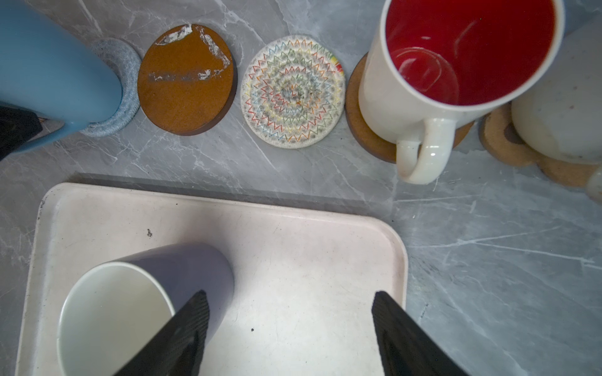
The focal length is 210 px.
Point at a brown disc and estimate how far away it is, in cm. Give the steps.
Position in the image: (187, 75)
Edges: (173, 133), (202, 25)
Size in pixels = √((202 - 173)² + (133 - 25)²) = 112 px
Actual size ≈ 11.0 cm
Distance = focal length · actual size / size in pixels = 210 · 11.0 / 112 = 20.6 cm
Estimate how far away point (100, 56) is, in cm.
24.4
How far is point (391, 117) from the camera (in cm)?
14.0
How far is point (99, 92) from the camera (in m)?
0.210
